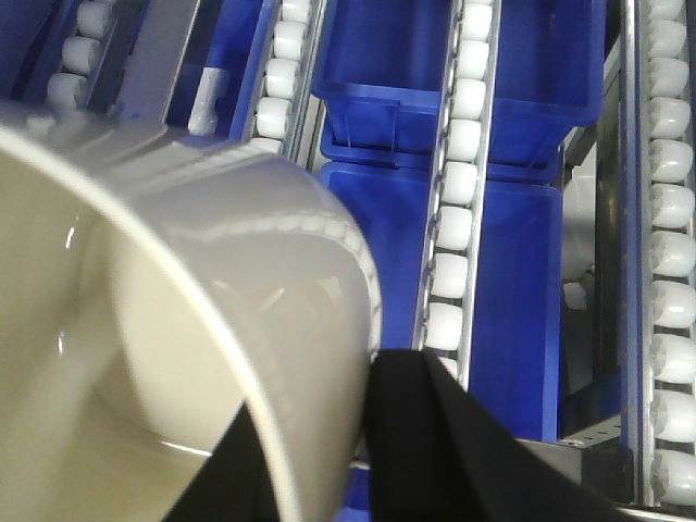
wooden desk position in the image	wooden desk not found
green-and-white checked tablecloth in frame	NO
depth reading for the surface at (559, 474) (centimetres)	7
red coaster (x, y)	not in view
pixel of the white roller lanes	(457, 195)
